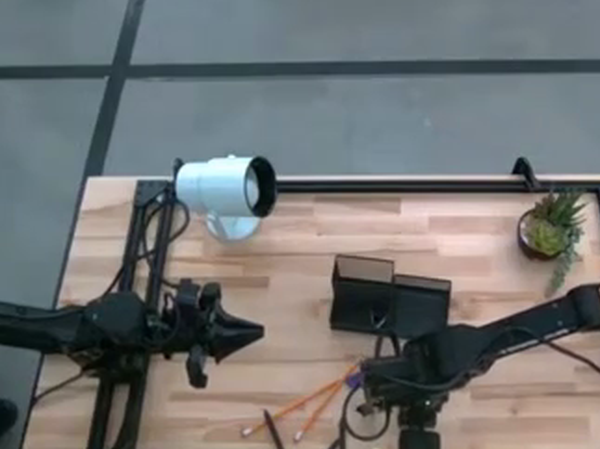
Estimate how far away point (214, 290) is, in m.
0.92
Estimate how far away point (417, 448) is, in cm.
86.0
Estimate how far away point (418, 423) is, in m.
0.89
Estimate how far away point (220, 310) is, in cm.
88.5
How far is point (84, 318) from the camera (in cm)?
84.6
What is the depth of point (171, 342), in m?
0.85
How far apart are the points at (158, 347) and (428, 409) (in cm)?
40.3
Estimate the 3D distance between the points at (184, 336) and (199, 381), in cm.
7.8
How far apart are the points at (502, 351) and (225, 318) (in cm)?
41.0
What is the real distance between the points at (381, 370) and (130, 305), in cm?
34.2
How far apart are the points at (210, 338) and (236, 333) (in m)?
0.04
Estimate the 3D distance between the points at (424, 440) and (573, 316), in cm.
31.2
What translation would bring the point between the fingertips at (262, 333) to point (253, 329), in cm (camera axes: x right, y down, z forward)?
-1.4, -0.6, -0.2
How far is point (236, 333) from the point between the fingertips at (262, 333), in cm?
4.1
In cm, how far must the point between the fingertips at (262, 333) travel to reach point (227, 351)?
5.8
